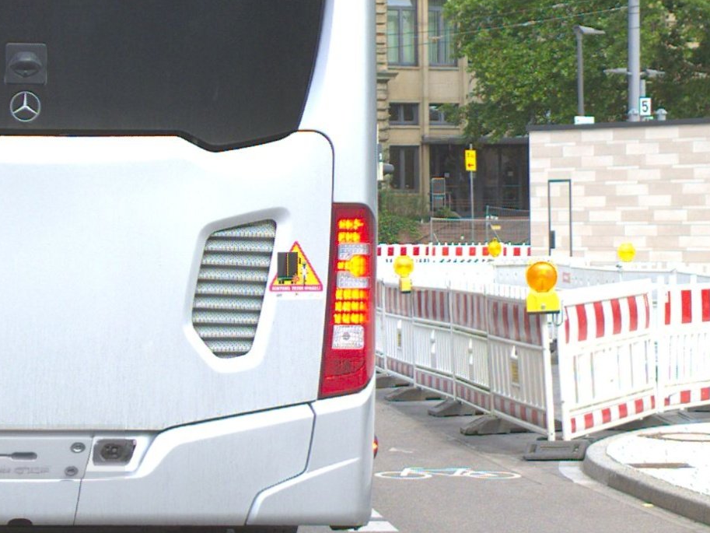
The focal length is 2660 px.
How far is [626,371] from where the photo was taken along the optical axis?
60.6ft

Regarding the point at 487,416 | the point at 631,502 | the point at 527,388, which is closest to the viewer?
the point at 631,502

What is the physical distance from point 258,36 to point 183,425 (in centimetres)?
135

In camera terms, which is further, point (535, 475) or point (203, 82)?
point (535, 475)

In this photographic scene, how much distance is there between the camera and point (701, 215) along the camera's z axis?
35845mm

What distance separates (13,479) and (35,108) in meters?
1.27

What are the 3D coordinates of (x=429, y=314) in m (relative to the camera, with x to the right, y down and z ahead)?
(0.70, 0.44, 24.85)

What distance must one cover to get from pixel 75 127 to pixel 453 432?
1132 centimetres

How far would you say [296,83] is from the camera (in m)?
9.21

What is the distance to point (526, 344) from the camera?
758 inches

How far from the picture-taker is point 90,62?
30.0 feet

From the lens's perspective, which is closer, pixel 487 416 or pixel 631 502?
pixel 631 502

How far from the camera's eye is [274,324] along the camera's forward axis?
9.28 m

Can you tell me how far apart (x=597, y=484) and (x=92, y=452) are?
7.18 meters

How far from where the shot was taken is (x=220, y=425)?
361 inches

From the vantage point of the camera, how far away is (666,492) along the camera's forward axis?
15.1 meters

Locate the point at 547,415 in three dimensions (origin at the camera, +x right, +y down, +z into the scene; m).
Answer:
(1.34, 1.03, 18.63)

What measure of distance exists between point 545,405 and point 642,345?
802 millimetres

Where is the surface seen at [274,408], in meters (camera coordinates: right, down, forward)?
(-0.28, 0.48, 9.19)

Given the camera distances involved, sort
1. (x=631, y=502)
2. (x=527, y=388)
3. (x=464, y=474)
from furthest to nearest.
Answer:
1. (x=527, y=388)
2. (x=464, y=474)
3. (x=631, y=502)

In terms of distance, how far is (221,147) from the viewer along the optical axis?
918cm

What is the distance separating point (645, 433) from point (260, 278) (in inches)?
416
